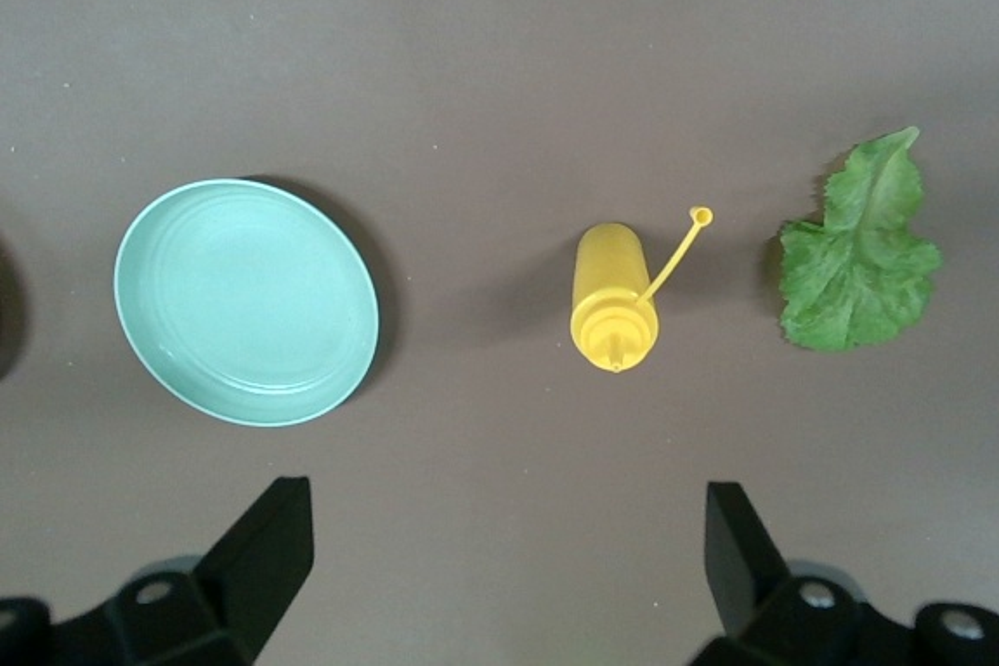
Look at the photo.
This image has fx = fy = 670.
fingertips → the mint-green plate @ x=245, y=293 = 42.0 centimeters
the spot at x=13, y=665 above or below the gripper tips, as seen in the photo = below
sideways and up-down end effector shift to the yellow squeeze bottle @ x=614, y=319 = right by 4.2 centimeters; up by 0.2 centimeters
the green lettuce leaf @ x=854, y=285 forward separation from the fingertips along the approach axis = 32.3 centimeters
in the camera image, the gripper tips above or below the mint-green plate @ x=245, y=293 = below
